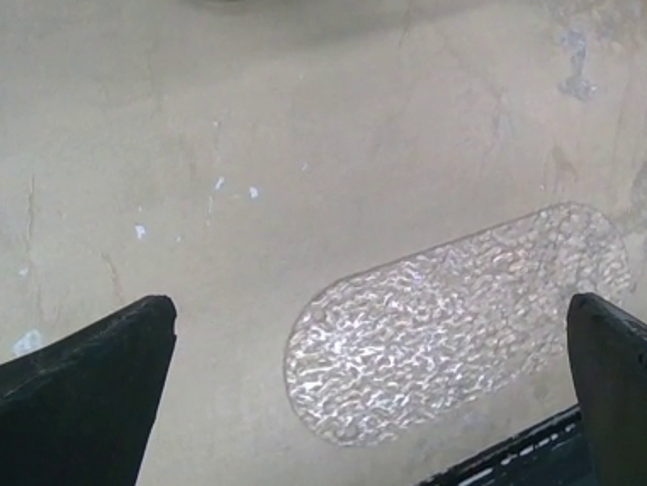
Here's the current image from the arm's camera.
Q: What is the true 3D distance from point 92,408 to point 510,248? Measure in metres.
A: 0.416
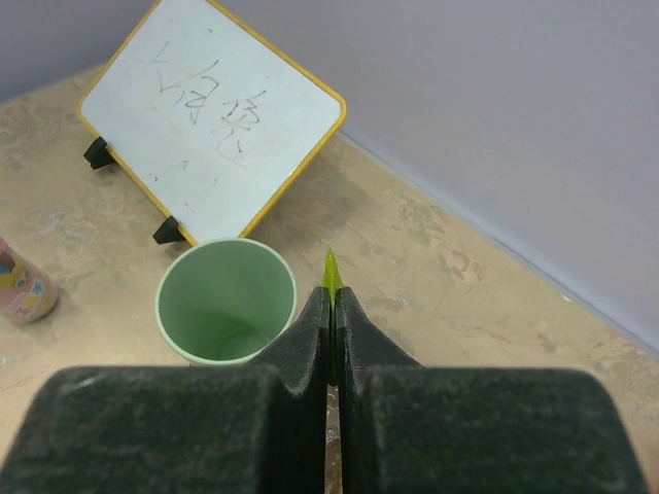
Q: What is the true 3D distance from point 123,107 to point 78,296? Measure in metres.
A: 0.228
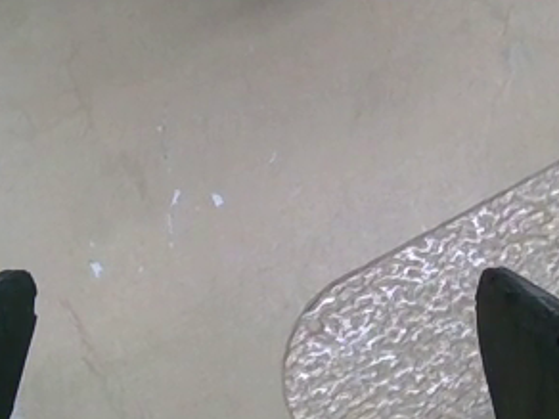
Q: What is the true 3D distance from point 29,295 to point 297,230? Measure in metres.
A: 0.269
